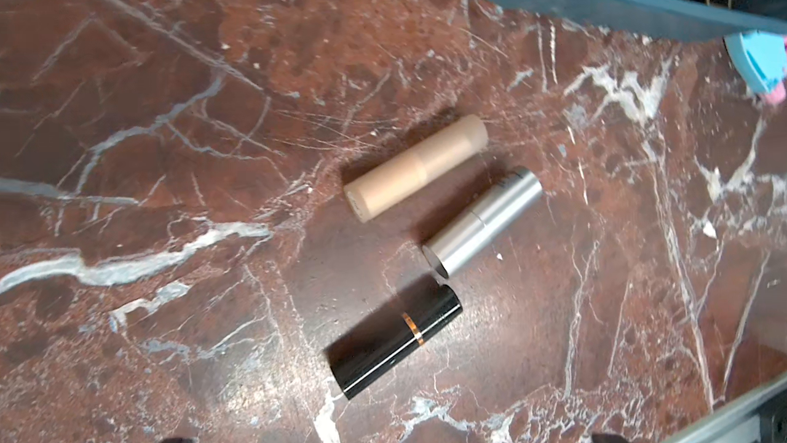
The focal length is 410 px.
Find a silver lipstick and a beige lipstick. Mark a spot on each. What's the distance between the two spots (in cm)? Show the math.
Silver lipstick: pixel (483, 220), depth ≈ 23.1 cm
Beige lipstick: pixel (415, 167), depth ≈ 21.7 cm
Difference in the image plane ≈ 4.6 cm
Depth difference = 23.1 − 21.7 = 1.4 cm
Total distance = √(difference in the image plane² + depth difference²) = √(4.6² + 1.4²) = 4.8 cm
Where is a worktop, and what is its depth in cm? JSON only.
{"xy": [58, 240], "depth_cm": 18.1}
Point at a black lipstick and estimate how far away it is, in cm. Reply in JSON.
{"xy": [394, 341], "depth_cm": 22.2}
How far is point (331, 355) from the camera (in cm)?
23.0
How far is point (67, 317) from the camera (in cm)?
18.5
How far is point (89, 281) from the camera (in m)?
0.187
